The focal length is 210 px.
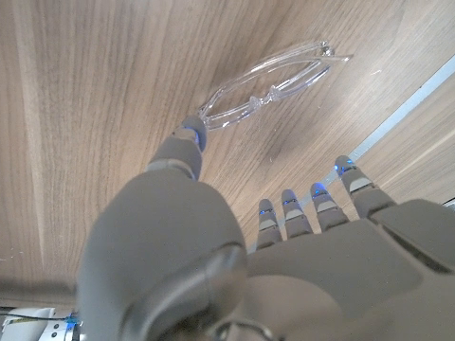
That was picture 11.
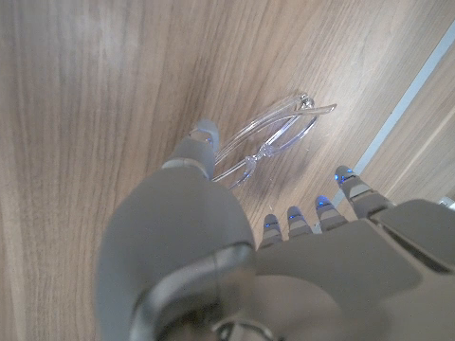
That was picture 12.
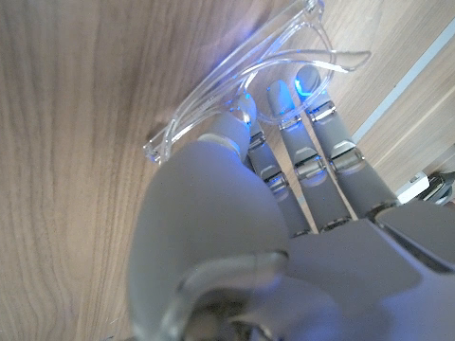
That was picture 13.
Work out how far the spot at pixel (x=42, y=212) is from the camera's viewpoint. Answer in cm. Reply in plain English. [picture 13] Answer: Estimated at 18.1 centimetres.
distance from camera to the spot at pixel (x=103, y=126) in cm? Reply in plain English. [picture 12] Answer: About 17.5 centimetres.
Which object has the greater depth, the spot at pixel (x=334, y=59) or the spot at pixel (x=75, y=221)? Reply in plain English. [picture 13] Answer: My answer is the spot at pixel (x=75, y=221).
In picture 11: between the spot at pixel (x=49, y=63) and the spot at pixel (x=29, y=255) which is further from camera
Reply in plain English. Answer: I think the spot at pixel (x=29, y=255).
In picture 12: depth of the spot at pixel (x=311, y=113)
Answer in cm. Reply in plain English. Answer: The depth is 21.3 centimetres.
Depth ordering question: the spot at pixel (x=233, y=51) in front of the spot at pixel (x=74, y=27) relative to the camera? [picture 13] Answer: No.
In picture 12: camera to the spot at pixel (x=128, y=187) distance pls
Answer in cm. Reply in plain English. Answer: I'd estimate 20.7 centimetres.
